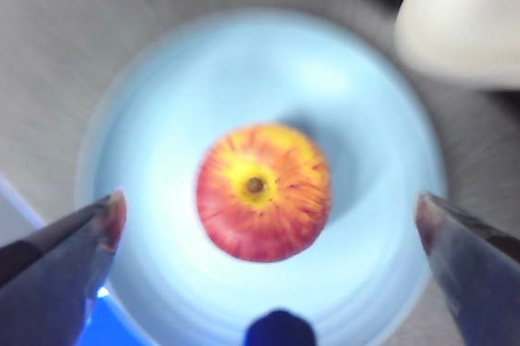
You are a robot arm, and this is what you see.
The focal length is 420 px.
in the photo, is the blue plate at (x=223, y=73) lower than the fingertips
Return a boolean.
False

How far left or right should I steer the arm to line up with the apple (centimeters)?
left: 0.5

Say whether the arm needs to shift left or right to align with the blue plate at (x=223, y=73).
left

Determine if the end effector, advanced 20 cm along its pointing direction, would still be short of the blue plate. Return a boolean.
False

